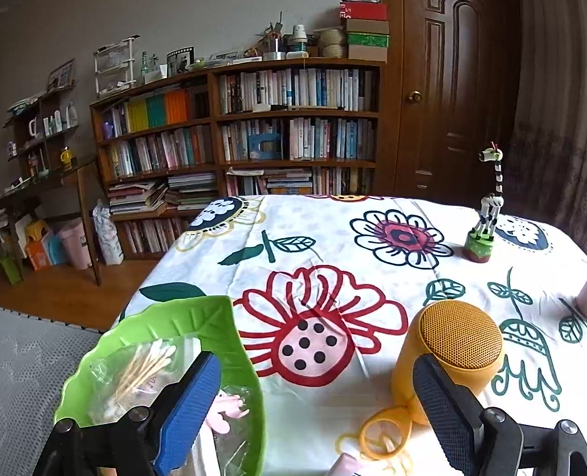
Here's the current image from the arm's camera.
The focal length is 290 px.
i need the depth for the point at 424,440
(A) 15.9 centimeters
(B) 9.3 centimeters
A
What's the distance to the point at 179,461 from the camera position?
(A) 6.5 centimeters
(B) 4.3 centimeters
A
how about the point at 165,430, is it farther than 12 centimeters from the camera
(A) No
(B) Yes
A
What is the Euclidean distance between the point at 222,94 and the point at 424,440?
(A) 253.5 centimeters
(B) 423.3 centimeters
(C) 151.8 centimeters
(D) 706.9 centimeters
C
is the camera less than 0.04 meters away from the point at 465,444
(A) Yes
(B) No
B
